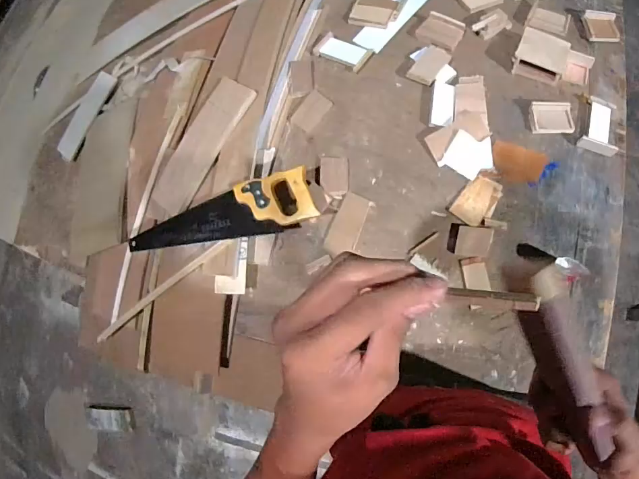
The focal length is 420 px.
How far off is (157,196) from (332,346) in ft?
2.21

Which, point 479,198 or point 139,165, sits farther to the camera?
point 139,165

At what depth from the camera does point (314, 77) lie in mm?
811

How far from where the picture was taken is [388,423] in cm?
44.7

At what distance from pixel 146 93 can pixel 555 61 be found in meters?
0.87

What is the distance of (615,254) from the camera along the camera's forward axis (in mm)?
621

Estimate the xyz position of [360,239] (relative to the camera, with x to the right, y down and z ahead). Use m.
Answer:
(0.072, 0.000, 0.735)

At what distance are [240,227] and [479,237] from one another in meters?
0.41

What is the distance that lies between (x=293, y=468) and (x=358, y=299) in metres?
0.17

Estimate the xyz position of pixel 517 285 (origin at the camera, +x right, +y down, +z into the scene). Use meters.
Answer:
(0.346, 0.083, 0.677)

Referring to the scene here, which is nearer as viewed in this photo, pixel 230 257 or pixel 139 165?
pixel 230 257

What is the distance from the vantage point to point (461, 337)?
0.66m

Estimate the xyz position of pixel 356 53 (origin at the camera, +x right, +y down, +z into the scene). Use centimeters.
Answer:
(5.6, -37.5, 79.0)

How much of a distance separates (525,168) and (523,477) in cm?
56.5

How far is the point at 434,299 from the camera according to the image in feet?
0.71

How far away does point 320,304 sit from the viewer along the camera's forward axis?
0.22 metres

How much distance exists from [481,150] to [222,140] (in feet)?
1.57

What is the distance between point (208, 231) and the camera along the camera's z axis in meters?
0.73

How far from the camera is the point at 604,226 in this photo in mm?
637

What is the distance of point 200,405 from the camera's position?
1450mm
